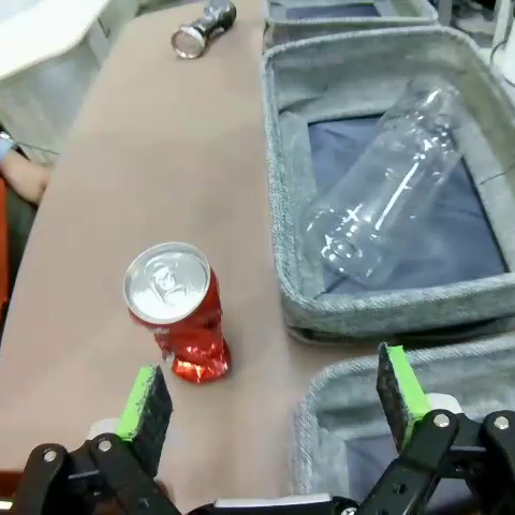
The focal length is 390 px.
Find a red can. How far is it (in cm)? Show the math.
Position in the image: (171, 281)
Endpoints: (151, 330), (219, 296)
Size in pixels = sqrt((219 - 151)**2 + (330 - 296)**2) = 76 px
Real size ~ 4.3 cm
Distance from the camera = focal length * real size / size in pixels = 390 * 4.3 / 76 = 22.1 cm
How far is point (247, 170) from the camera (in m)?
0.407
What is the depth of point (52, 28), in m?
0.861
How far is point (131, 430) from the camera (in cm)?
10.4
